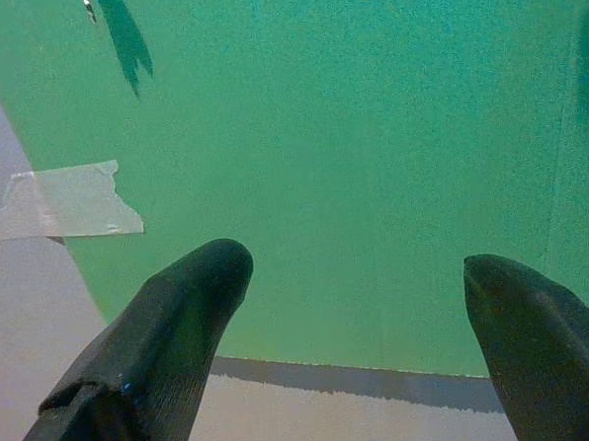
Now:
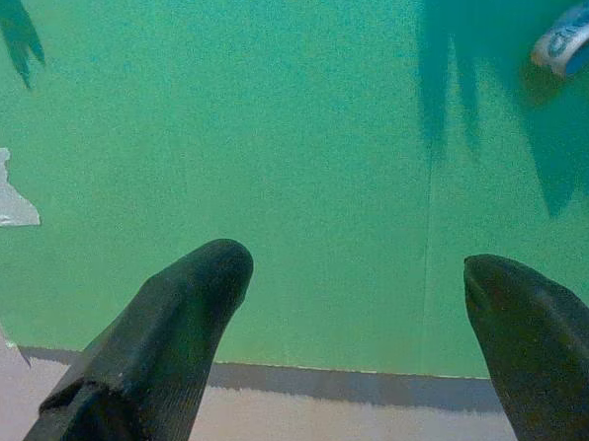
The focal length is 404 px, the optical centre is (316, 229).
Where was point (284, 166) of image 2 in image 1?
[389, 161]
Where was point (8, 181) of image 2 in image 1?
[116, 191]
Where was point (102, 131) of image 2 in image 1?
[202, 136]
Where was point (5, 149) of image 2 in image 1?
[114, 161]
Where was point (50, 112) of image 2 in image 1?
[155, 121]
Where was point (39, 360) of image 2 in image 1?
hidden
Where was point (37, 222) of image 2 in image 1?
[140, 230]
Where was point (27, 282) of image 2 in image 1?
[131, 289]
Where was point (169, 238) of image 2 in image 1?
[266, 242]
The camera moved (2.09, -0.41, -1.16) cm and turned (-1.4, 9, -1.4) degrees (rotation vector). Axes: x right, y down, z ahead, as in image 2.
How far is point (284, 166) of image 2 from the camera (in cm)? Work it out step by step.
In image 1: (389, 161)
Lens distortion: small
With the camera's turn undone = (389, 161) rotated by (1.4, -9, 1.4) degrees = (327, 153)
Parallax in x = 327 - 284 = 43 px
Pixels from centre = 327 - 316 = 11 px
Depth = (focal length × move right - pixels from centre × move ahead) / parallax = (404 × 2.09 - 11 × (-1.16)) / 43 = (844.36 - (-12.76)) / 43 = 857.12 / 43 = 19.9 cm
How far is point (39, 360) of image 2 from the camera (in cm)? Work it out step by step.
In image 1: hidden, so can't triangulate
Estimated depth ≈ 28.9 cm
